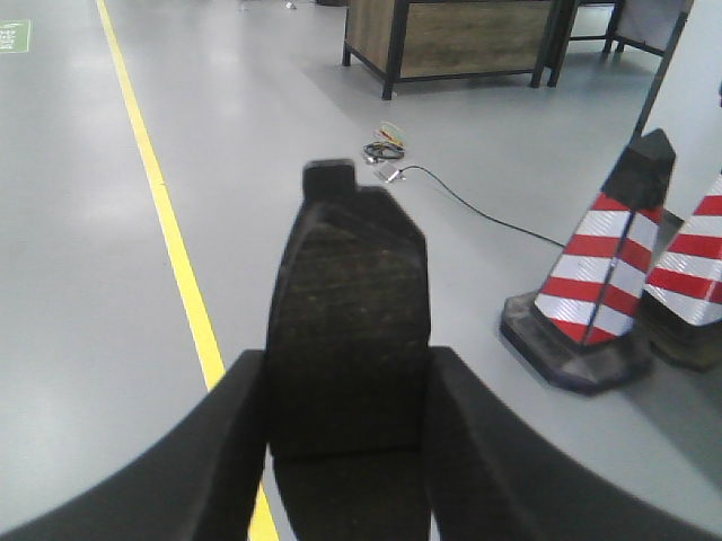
camera depth of pixel <226, 174> (m)	2.33
pixel <512, 327> depth from viewpoint (m)	1.61
pixel <153, 218> distance from lens (m)	2.02
camera range to pixel <404, 366> (m)	0.11
camera-nearest of pixel <414, 55> and pixel <115, 321>	pixel <115, 321>
